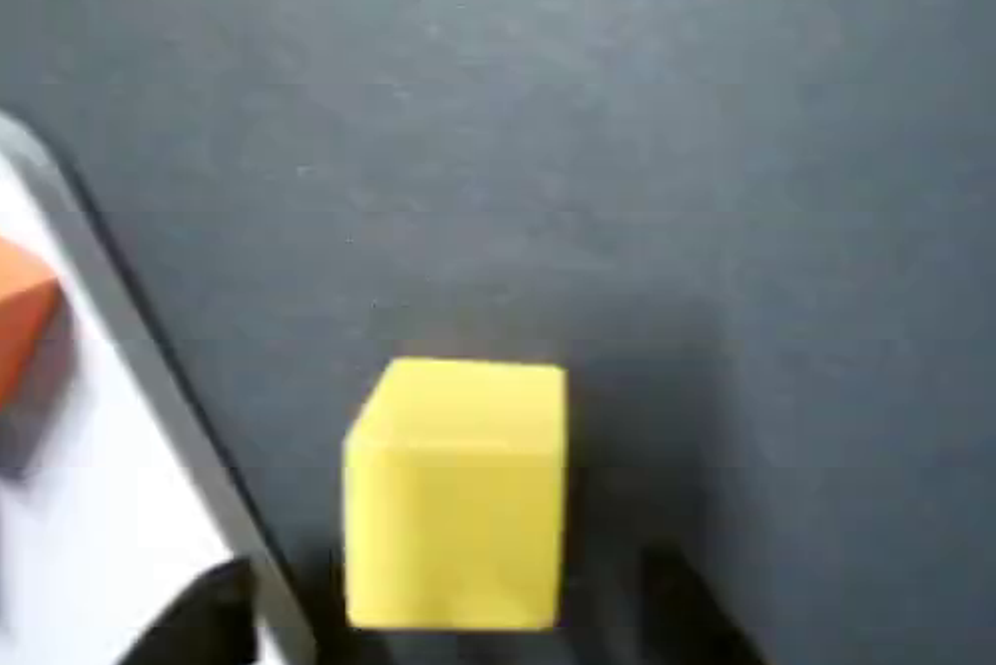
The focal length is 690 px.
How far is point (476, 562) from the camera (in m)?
0.071
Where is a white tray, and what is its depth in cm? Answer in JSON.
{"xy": [110, 500], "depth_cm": 9.8}
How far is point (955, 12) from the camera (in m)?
0.082
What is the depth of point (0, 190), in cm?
8.6
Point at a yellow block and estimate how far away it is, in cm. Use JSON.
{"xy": [458, 444], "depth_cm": 6.9}
